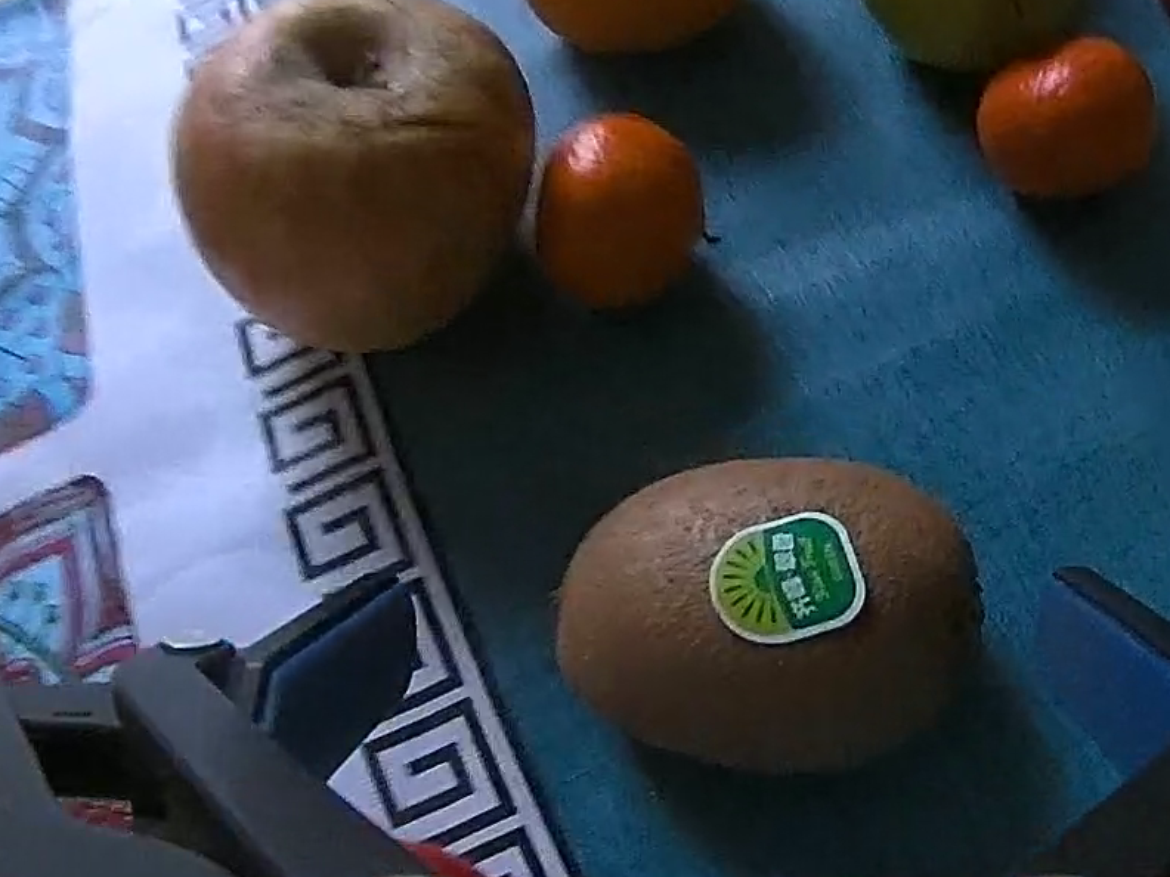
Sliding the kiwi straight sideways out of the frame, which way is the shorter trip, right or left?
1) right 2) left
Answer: 1
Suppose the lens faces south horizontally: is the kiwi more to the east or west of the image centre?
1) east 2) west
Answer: 2
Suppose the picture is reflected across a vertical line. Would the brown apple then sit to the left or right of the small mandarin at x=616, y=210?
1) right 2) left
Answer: 1
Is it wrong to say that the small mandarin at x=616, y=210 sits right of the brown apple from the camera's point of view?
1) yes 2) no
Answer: 2
